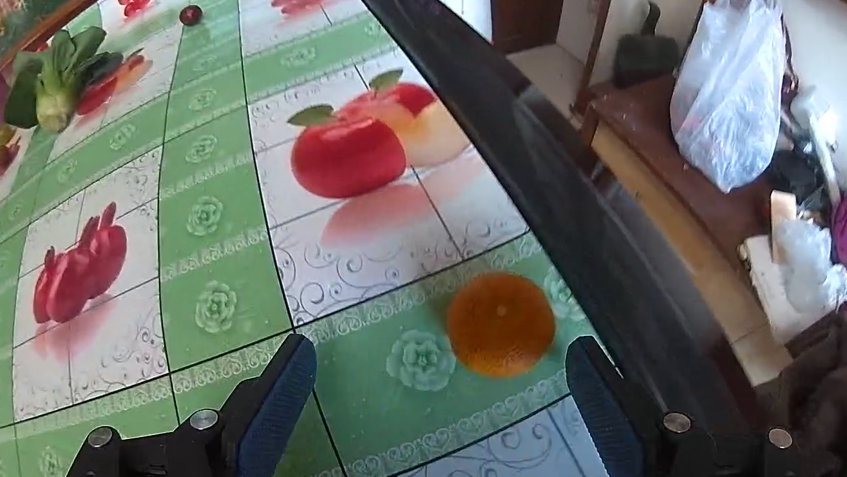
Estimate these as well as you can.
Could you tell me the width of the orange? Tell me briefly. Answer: It's about 3.2 cm across.
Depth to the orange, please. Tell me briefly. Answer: The camera is 10.7 cm from the orange.
